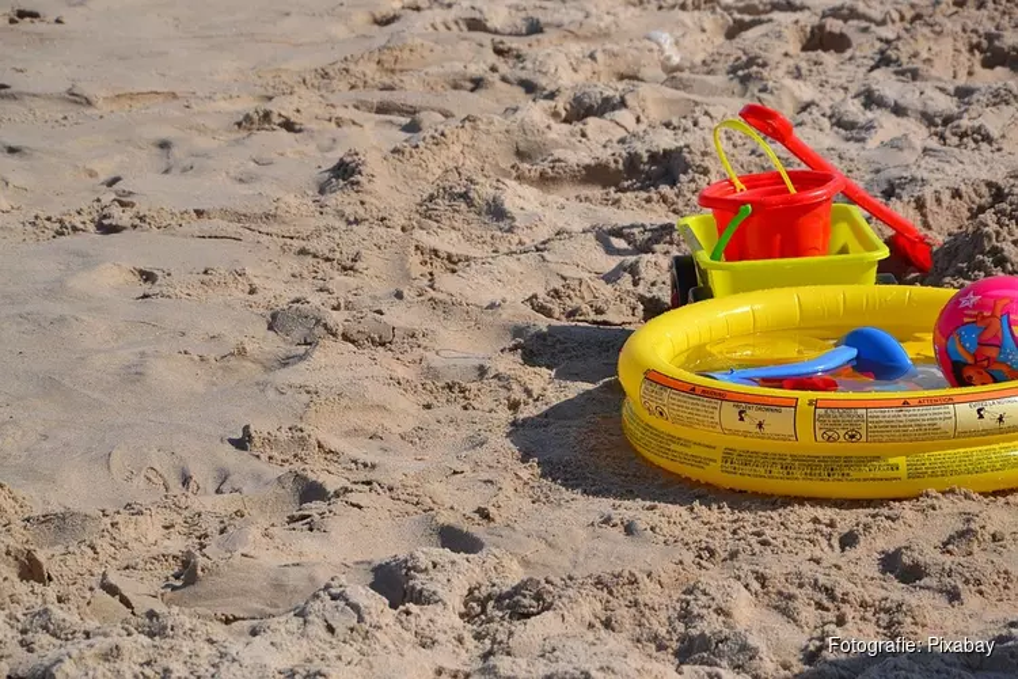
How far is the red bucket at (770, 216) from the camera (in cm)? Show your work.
Endpoints: (697, 200), (840, 191)
Physical size ≈ 38.9 cm
Size in pixels = sqrt((840 - 697)^2 + (200 - 191)^2) = 143 px
Focal length ≈ 1340 px
Depth = focal length * physical size / size in pixels = 1340 * 38.9 / 143 = 364.5 cm
